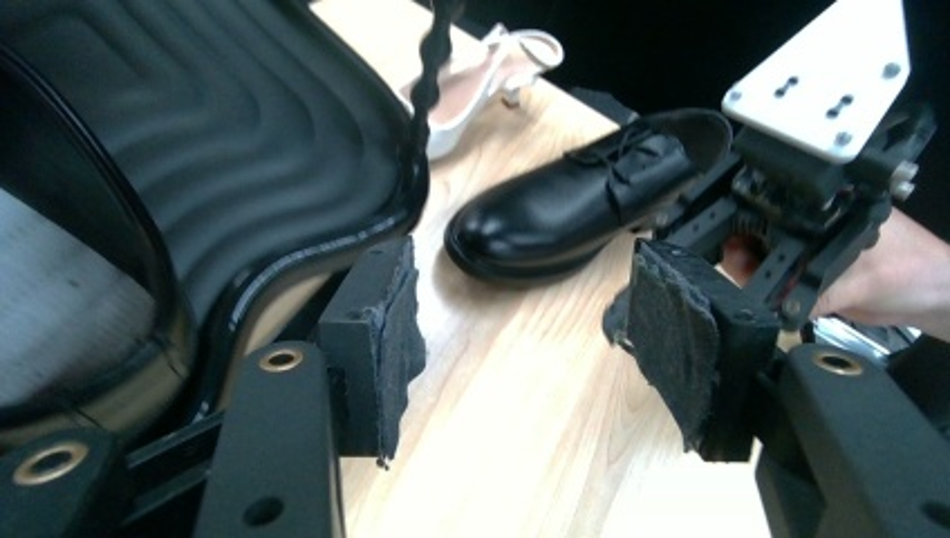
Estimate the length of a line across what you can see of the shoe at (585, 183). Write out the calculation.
True size ≈ 7.9 cm
Opposite edges: (570, 150), (611, 237)
Apparent size = √((611 - 570)² + (237 - 150)²) = 96 px
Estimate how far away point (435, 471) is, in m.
0.304
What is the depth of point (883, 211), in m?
0.214
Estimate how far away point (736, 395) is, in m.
0.076
